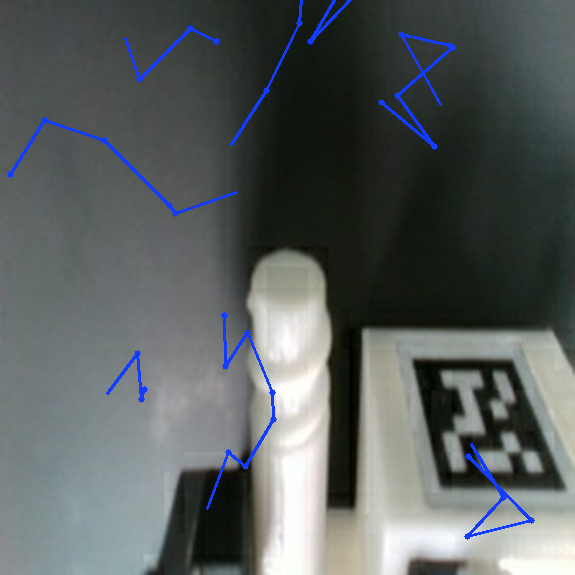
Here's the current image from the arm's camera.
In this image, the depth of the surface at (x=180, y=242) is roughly 0.087 metres.
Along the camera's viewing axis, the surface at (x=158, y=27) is 0.075 metres out.
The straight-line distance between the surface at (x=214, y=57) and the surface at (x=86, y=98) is 0.026 metres.
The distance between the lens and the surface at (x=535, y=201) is 0.082 metres.
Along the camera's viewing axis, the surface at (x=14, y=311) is 0.093 metres out.
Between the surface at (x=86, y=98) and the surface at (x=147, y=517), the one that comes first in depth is the surface at (x=86, y=98).
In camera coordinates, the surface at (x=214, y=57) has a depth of 0.076 metres.
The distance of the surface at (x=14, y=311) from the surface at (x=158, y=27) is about 0.053 metres.
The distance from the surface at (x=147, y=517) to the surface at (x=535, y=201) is 0.103 metres.
